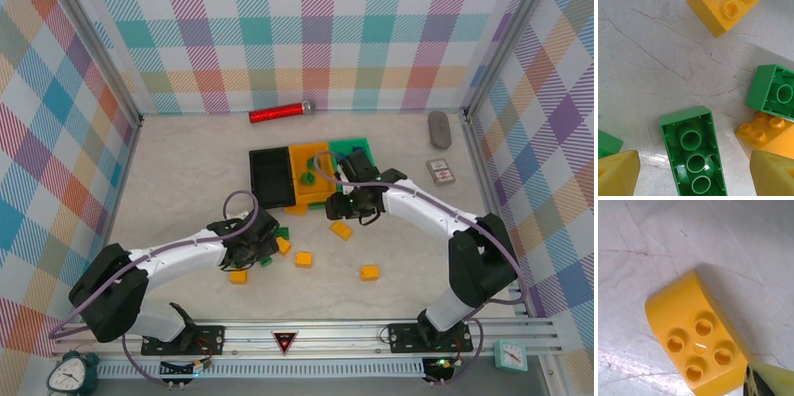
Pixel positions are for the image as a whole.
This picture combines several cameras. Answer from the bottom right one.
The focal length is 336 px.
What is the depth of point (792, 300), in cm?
16.5
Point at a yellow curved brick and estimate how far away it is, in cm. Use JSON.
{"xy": [696, 335], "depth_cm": 15.5}
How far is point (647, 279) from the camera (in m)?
0.18
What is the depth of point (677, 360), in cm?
16.2
